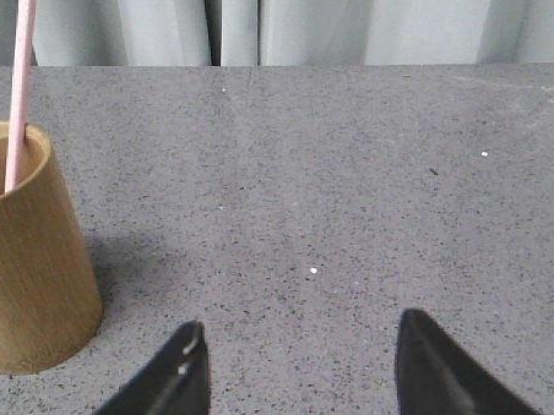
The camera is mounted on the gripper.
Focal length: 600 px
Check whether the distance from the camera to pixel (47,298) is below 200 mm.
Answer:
No
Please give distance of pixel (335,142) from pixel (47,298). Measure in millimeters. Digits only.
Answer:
294
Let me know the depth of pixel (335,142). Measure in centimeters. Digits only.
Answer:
54.4
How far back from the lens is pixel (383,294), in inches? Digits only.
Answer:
16.0
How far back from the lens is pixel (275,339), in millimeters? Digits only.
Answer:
382
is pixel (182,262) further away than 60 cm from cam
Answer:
No
